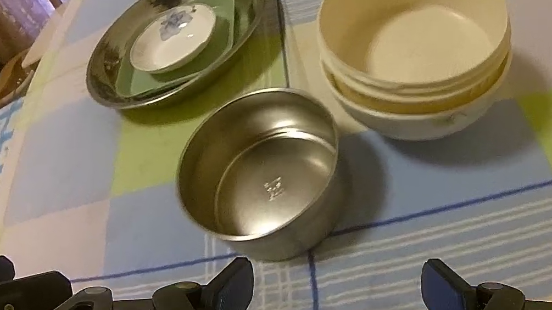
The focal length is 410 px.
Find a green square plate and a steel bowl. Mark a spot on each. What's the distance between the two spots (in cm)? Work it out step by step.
Green square plate: at (228, 7), depth ≈ 41.1 cm
Steel bowl: at (261, 173), depth ≈ 29.7 cm
Offset in the image plane ≈ 18.8 cm
Depth offset = 41.1 - 29.7 = 11.4 cm
Straight-line distance = √(offset in the image plane² + depth offset²) = √(18.8² + 11.4²) = 22.0 cm
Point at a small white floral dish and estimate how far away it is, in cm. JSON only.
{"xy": [173, 43], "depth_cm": 40.8}
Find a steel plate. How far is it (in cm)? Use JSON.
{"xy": [256, 0], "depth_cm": 37.2}
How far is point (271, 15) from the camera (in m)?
0.404
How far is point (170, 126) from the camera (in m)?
0.350
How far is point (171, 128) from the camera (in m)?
0.349
